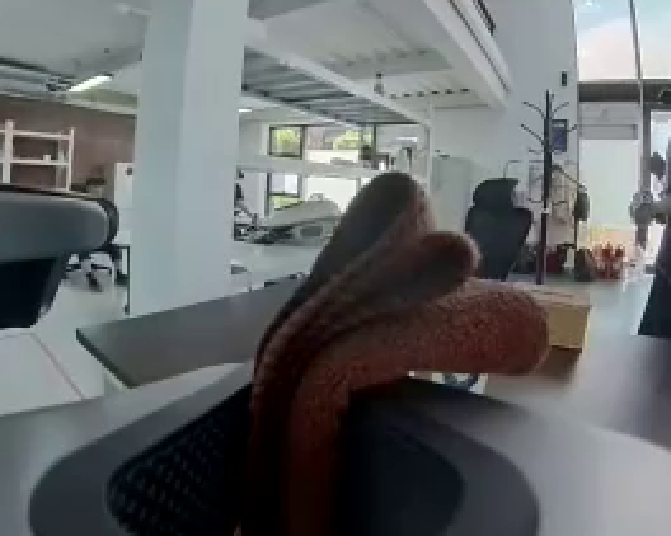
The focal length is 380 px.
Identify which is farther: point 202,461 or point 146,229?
point 146,229

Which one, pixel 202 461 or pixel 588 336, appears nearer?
pixel 202 461

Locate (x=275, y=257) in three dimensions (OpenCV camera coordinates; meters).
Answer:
(-0.260, -0.041, 1.674)

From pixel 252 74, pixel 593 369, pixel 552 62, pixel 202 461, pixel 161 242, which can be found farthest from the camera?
pixel 552 62

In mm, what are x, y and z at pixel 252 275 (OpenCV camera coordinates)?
(-293, 32, 1362)

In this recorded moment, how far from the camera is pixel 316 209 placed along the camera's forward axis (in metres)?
2.085

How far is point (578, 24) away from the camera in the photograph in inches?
202.07

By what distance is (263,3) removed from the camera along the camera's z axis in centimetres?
298.8

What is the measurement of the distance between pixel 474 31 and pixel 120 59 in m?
4.198

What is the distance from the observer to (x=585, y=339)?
81.7cm

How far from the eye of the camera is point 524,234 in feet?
6.000

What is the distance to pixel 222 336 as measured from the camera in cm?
75.6

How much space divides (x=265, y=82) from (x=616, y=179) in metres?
6.095

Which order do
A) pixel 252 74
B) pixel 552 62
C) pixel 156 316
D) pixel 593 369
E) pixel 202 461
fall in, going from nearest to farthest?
pixel 202 461, pixel 593 369, pixel 156 316, pixel 252 74, pixel 552 62

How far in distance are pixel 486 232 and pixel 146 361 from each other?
75.62 inches

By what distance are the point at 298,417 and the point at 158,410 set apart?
0.031 metres

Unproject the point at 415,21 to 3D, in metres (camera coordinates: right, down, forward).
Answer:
(0.726, -2.046, 2.790)

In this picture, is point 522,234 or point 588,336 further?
point 522,234

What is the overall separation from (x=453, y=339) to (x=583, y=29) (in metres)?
7.639

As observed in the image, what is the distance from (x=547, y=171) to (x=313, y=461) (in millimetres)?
2915

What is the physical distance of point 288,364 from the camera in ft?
0.289

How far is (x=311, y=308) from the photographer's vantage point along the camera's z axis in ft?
0.284

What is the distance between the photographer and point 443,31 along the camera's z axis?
298.0 cm
